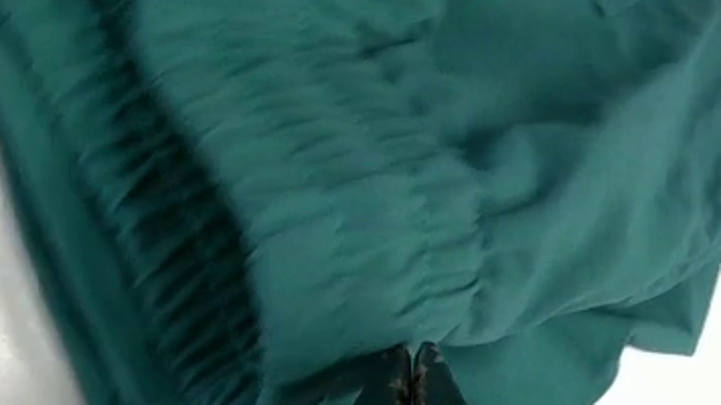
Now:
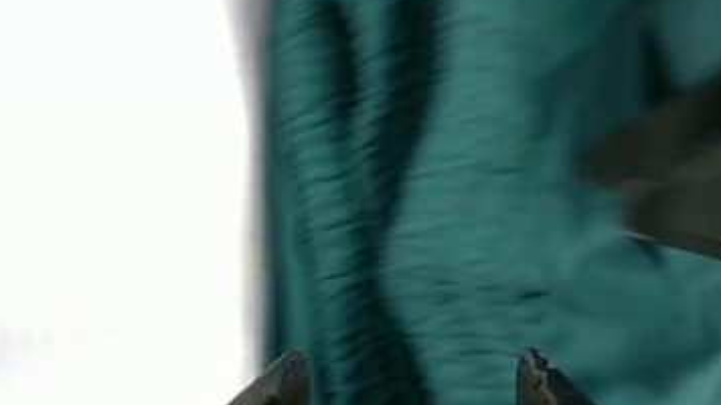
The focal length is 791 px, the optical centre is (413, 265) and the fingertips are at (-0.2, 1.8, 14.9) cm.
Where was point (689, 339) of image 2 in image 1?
[622, 62]
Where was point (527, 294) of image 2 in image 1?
[379, 46]
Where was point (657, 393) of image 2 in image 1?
[583, 127]
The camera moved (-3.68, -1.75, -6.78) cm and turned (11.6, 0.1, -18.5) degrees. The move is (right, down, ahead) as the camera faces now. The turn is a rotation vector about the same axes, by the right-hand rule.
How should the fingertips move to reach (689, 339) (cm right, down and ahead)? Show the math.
In image 1: (622, 62)
Lens distortion: small
Without the rotation = (622, 62) rotated by (-11.6, -0.1, 18.5) degrees = (643, 298)
Disparity in x = 643 - 689 = -46 px
Pixels from centre = 643 - 413 = 230 px
Depth = (focal length × move right - pixels from centre × move ahead) / disparity = (791 × (-3.68) - 230 × (-6.78)) / (-46) = (-2910.88 - (-1559.4)) / (-46) = -1351.48 / (-46) = 29.4 cm
Right of the camera = (x - centre x) × depth / focal length = (689 - 413) × 29.4 / 791 = 10.3 cm
Down from the camera = (y - centre y) × depth / focal length = (339 - 265) × 29.4 / 791 = 2.8 cm
Offset = (right, down, depth) - fingertips = (10.3, 2.8, 29.4) - (-0.2, 1.8, 14.9) = (10.5, 1.0, 14.5) cm
Would the fingertips close on that exact spot? no
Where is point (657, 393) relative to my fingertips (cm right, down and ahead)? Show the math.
In image 1: (583, 127)
Lens distortion: small
Without the rotation = (583, 127) rotated by (-11.6, -0.1, 18.5) degrees = (589, 346)
Disparity in x = 589 - 657 = -68 px
Pixels from centre = 589 - 413 = 176 px
Depth = (focal length × move right - pixels from centre × move ahead) / disparity = (791 × (-3.68) - 176 × (-6.78)) / (-68) = (-2910.88 - (-1193.28)) / (-68) = -1717.6 / (-68) = 25.3 cm
Right of the camera = (x - centre x) × depth / focal length = (657 - 413) × 25.3 / 791 = 7.8 cm
Down from the camera = (y - centre y) × depth / focal length = (393 - 265) × 25.3 / 791 = 4.1 cm
Offset = (right, down, depth) - fingertips = (7.8, 4.1, 25.3) - (-0.2, 1.8, 14.9) = (8.0, 2.3, 10.4) cm
Would the fingertips close on that exact spot? no
